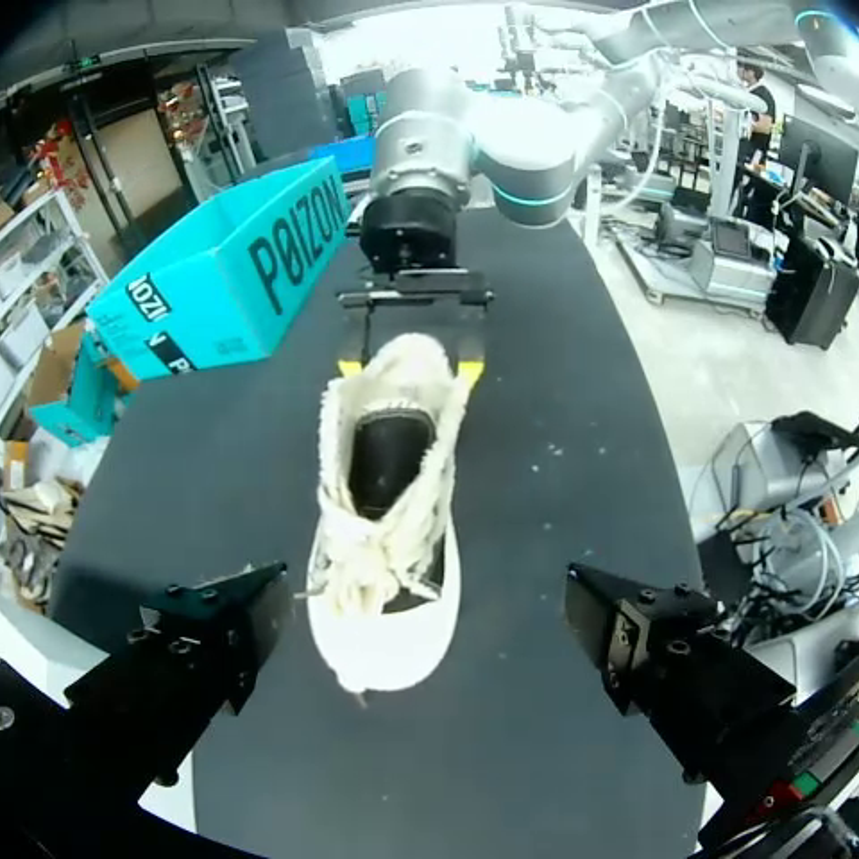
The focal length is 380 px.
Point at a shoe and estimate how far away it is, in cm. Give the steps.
Location: (385, 550)
Opposite edges: (320, 511), (450, 517)
Apparent span = √((450 − 320)² + (517 − 511)²) = 130 px
True span ≈ 7.0 cm
Depth = focal length × true span ÷ apparent span = 380 × 7.0 ÷ 130 = 20.5 cm
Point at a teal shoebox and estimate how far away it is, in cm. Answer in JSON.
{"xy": [210, 296], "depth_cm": 34.3}
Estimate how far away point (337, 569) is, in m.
0.191
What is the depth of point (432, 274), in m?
0.286
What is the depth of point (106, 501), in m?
0.338
